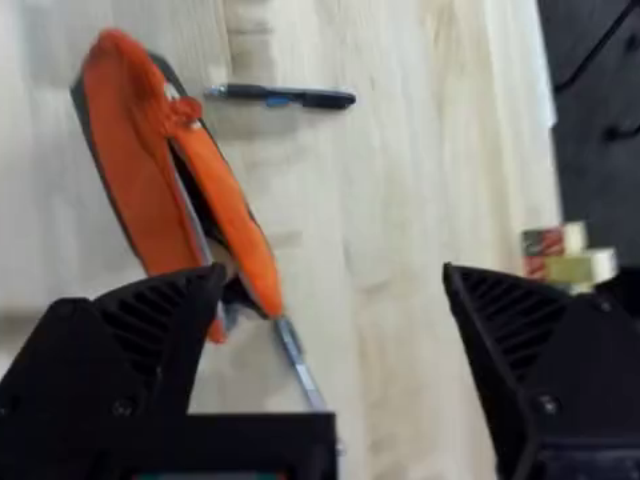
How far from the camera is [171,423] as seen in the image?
0.334 ft

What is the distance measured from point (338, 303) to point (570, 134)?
191.8cm

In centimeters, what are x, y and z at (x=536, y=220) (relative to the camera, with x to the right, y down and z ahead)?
(26.4, -2.4, 59.0)

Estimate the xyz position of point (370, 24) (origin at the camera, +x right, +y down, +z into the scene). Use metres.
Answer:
(0.051, -0.221, 0.496)

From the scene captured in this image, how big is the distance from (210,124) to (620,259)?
2.228 metres

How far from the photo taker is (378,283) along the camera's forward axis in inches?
19.02

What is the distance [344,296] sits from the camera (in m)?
0.465

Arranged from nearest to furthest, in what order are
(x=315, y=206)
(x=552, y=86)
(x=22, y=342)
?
(x=22, y=342) → (x=315, y=206) → (x=552, y=86)

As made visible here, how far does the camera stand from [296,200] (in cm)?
44.8

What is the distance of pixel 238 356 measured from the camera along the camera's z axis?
41.6 cm

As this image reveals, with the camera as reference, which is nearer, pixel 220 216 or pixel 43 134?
pixel 220 216

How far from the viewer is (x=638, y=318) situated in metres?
1.345

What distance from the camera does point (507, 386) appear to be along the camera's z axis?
0.390 feet

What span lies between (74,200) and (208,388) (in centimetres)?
18.1

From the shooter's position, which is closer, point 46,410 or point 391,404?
point 46,410

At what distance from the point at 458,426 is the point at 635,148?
222.2 centimetres

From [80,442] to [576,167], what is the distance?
7.348 ft

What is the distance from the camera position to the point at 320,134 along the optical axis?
46.3 cm

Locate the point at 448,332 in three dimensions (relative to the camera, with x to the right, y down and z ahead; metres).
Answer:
(0.137, 0.099, 0.520)

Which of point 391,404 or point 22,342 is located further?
point 391,404

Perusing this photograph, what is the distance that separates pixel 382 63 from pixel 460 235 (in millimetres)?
202

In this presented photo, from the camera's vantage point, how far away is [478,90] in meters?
0.557

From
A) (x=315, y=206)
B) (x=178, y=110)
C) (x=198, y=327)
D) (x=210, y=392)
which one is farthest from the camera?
(x=315, y=206)
